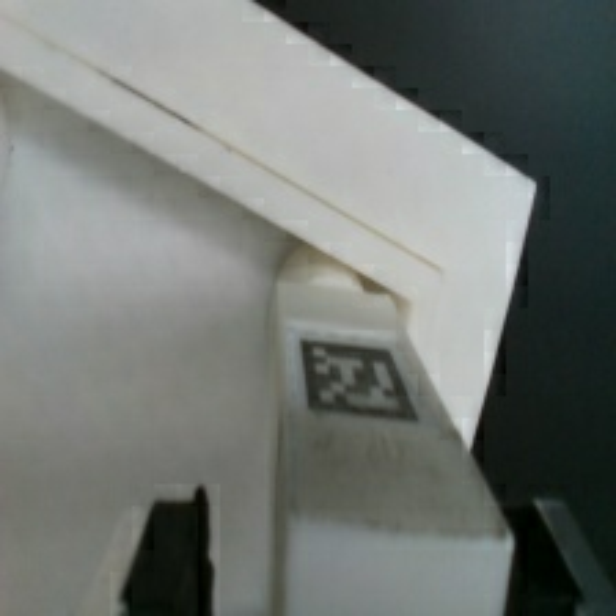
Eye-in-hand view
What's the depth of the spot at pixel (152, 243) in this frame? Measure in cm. approximately 14.0cm
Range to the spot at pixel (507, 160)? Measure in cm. approximately 14.7cm
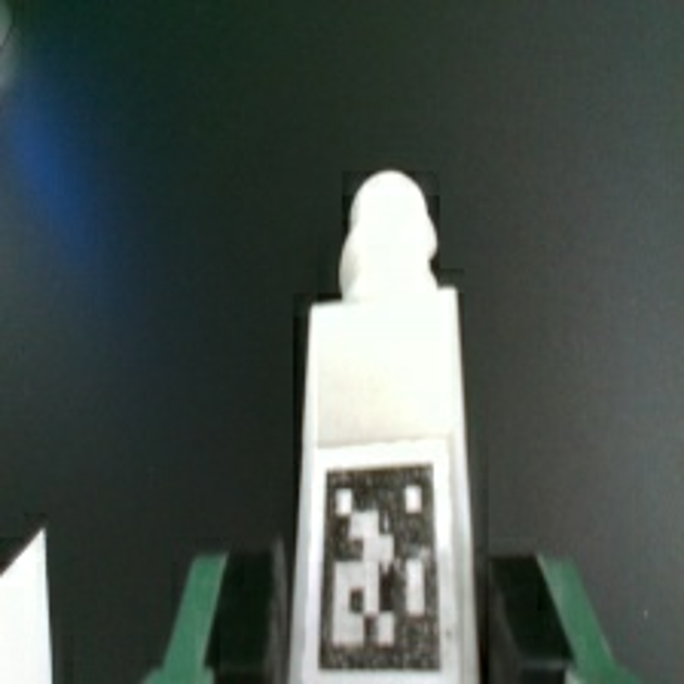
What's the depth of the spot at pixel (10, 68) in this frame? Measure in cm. approximately 26.4cm
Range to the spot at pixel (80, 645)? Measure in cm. approximately 13.0cm
